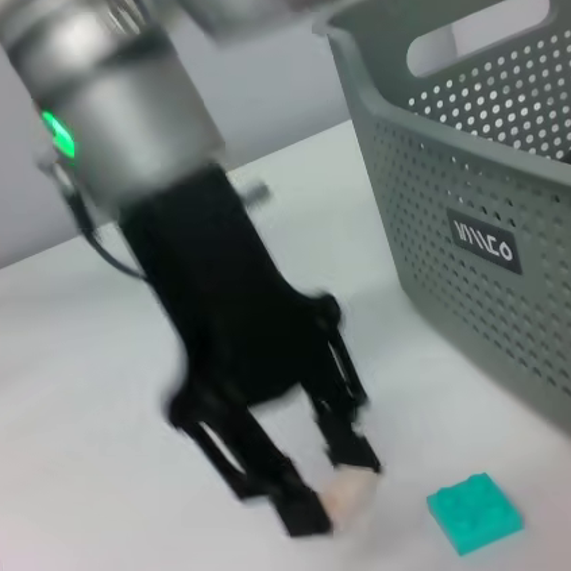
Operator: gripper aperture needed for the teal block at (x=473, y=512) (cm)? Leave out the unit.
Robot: 3.2
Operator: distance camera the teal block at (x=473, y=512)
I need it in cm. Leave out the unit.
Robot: 37.5
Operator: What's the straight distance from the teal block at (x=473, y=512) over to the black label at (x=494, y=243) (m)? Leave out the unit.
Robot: 0.123
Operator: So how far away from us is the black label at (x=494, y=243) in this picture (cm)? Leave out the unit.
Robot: 37.9
